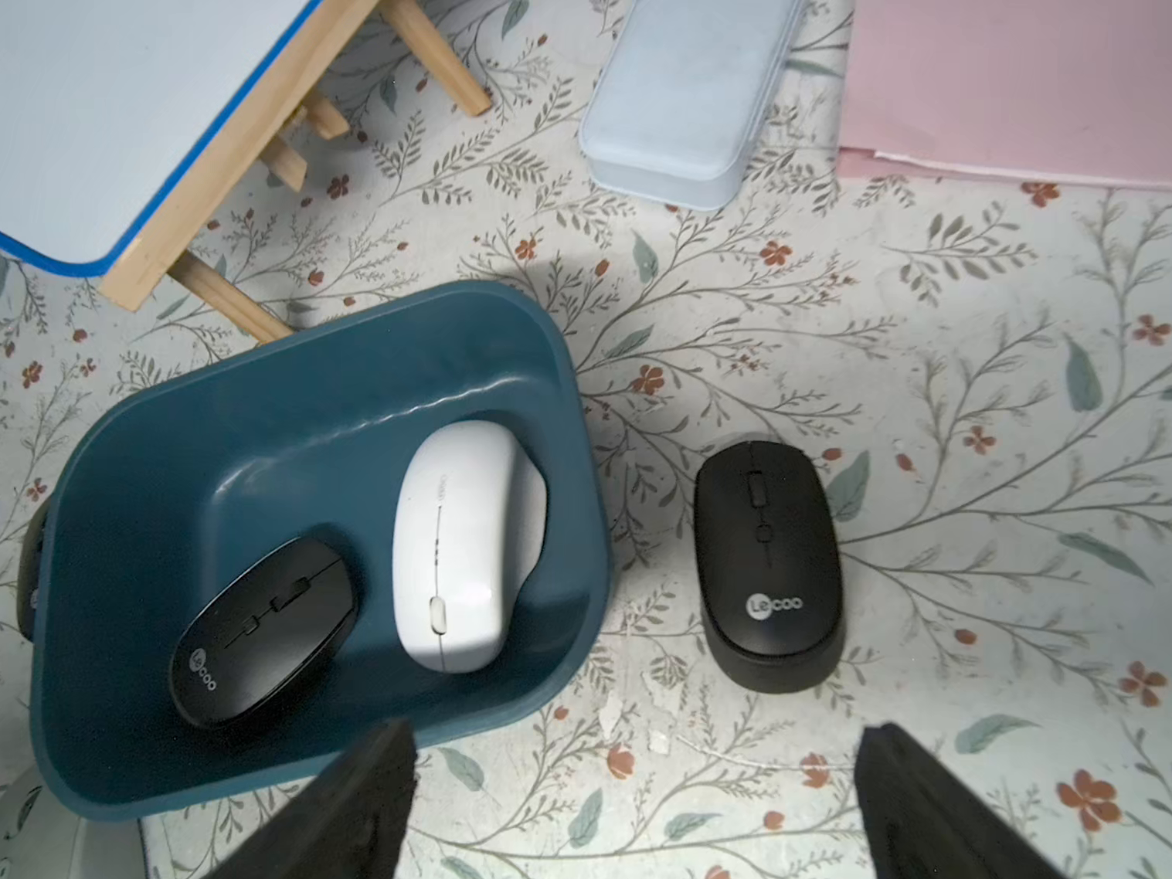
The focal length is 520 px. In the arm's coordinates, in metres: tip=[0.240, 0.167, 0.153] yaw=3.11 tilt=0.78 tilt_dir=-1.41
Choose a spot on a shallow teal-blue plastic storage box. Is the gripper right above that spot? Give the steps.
Shallow teal-blue plastic storage box: pixel (258, 452)
Going straight down, the gripper lands at: (704, 677)
Error right in the picture ≈ -0.243 m
Error up in the picture ≈ 0.105 m
Picture right, in the arm's axes = (cos(yaw), sin(yaw)) = (cos(3.11), sin(3.11)) = (-1.000, 0.032)
Picture up, in the arm's axes = (-sin(yaw), cos(yaw)) = (-0.032, -1.000)
Move = error right · picture right + error up · picture up = -0.243 · (-1.000, 0.032) + 0.105 · (-0.032, -1.000) = (0.240, -0.113) m
Goal = tip + move = (0.240, 0.167) + (0.240, -0.113) = (0.480, 0.054) m
Length of the move = √(0.240² + (-0.113)²) = 0.265 m
Lined up (within 0.02 m)? 0.265 ≥ 0.02, so no
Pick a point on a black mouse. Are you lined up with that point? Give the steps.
Black mouse: pixel (763, 519)
Going straight down, the gripper lands at: (704, 677)
Error right in the picture ≈ 0.028 m
Error up in the picture ≈ 0.060 m
Picture right, in the arm's axes = (cos(yaw), sin(yaw)) = (cos(3.11), sin(3.11)) = (-1.000, 0.032)
Picture up, in the arm's axes = (-sin(yaw), cos(yaw)) = (-0.032, -1.000)
Move = error right · picture right + error up · picture up = 0.028 · (-1.000, 0.032) + 0.060 · (-0.032, -1.000) = (-0.030, -0.059) m
Goal = tip + move = (0.240, 0.167) + (-0.030, -0.059) = (0.210, 0.108) m
Length of the move = √((-0.030)² + (-0.059)²) = 0.066 m
Lined up (within 0.02 m)? 0.066 ≥ 0.02, so no
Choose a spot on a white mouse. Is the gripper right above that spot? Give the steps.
White mouse: pixel (474, 497)
Going straight down, the gripper lands at: (704, 677)
Error right in the picture ≈ -0.098 m
Error up in the picture ≈ 0.072 m
Picture right, in the arm's axes = (cos(yaw), sin(yaw)) = (cos(3.11), sin(3.11)) = (-1.000, 0.032)
Picture up, in the arm's axes = (-sin(yaw), cos(yaw)) = (-0.032, -1.000)
Move = error right · picture right + error up · picture up = -0.098 · (-1.000, 0.032) + 0.072 · (-0.032, -1.000) = (0.096, -0.075) m
Goal = tip + move = (0.240, 0.167) + (0.096, -0.075) = (0.336, 0.092) m
Length of the move = √(0.096² + (-0.075)²) = 0.122 m
Lined up (within 0.02 m)? 0.122 ≥ 0.02, so no
